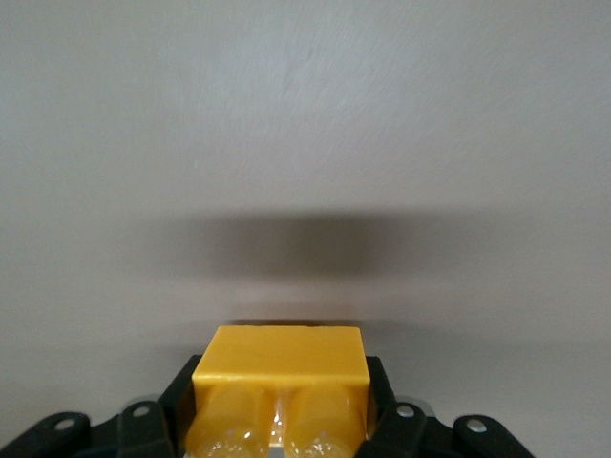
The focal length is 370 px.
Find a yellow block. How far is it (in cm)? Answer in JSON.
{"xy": [287, 386], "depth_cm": 13.0}
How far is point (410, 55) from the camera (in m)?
0.153
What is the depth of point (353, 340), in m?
0.153
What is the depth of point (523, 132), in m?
0.157
